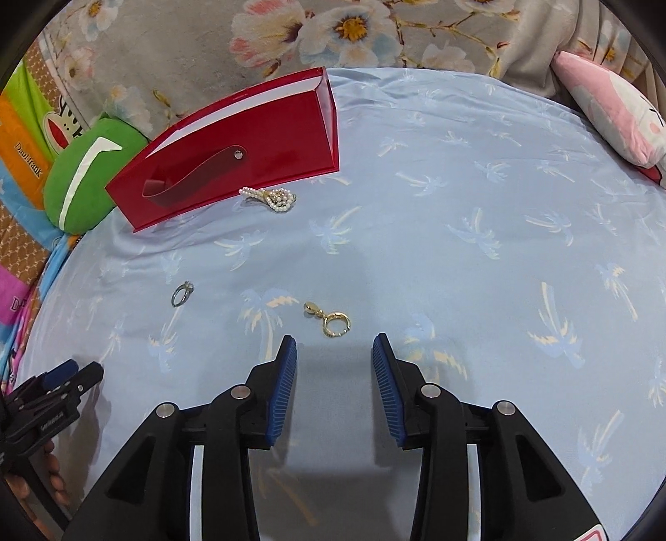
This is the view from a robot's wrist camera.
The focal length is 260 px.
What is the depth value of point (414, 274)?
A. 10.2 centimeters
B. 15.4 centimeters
B
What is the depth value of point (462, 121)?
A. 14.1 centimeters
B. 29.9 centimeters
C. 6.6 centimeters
B
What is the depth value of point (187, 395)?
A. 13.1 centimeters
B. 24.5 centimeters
A
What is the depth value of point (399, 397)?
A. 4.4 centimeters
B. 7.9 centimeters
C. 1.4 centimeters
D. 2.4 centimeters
B
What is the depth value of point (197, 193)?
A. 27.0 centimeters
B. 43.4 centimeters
A
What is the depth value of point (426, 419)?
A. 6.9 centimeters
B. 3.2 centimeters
A
